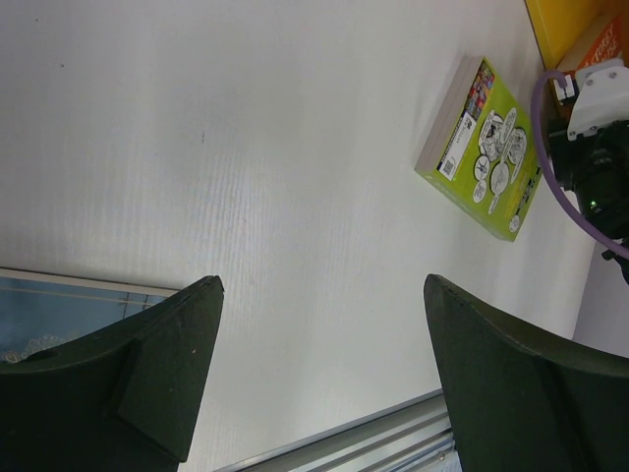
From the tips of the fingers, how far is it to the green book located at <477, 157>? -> 12.7 inches
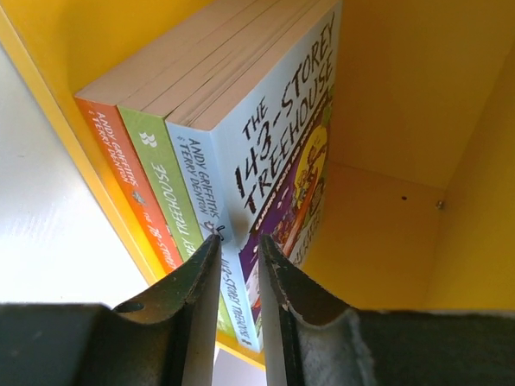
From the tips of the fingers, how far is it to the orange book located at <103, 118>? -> 3.0 inches
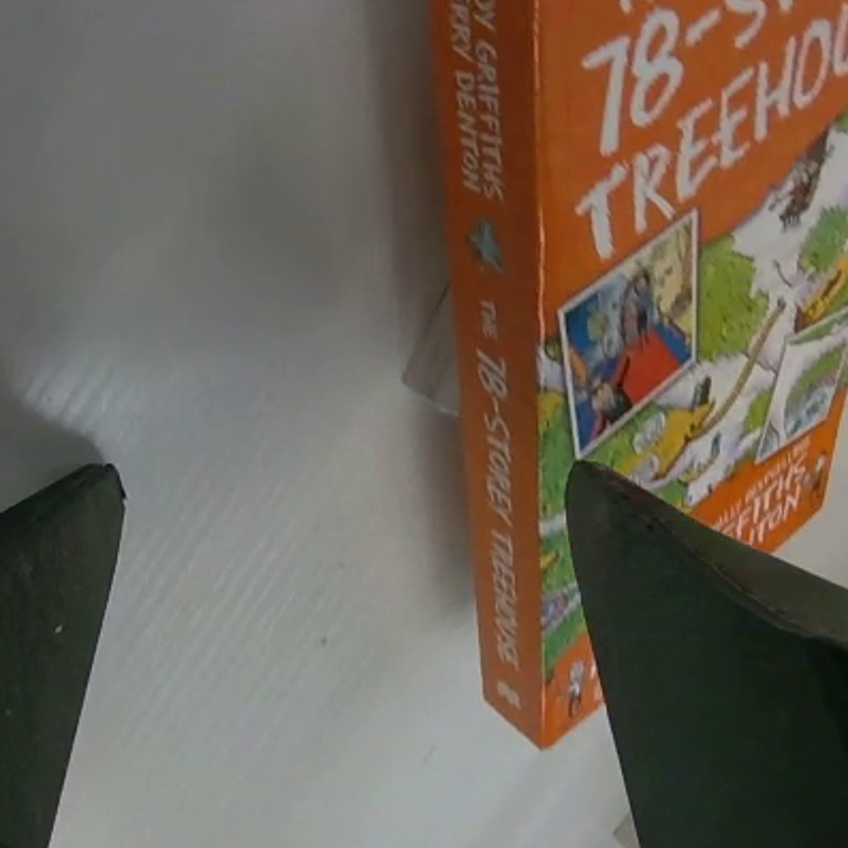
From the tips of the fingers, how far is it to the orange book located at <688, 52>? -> 3.7 inches
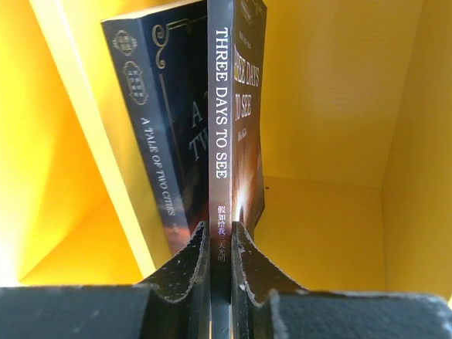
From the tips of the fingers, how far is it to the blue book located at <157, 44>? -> 3.5 inches
